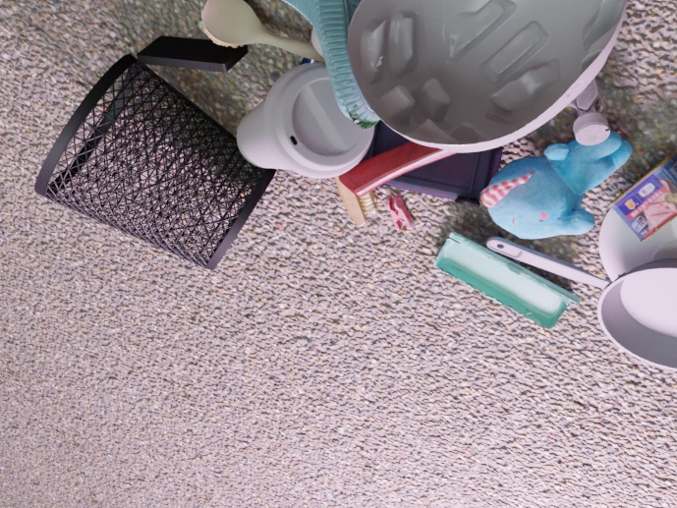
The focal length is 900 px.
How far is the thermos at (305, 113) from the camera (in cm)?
109.1
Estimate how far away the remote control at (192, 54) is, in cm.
116.1
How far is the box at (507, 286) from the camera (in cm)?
119.2
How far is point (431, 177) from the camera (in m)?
1.04
